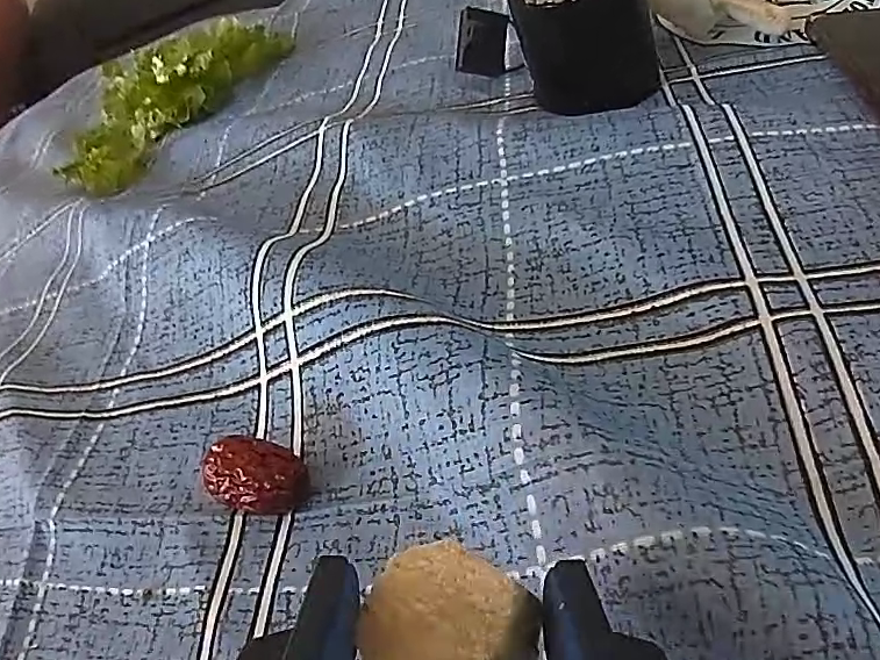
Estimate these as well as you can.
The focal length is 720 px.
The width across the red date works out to 2 cm.
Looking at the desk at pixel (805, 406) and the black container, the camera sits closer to the desk.
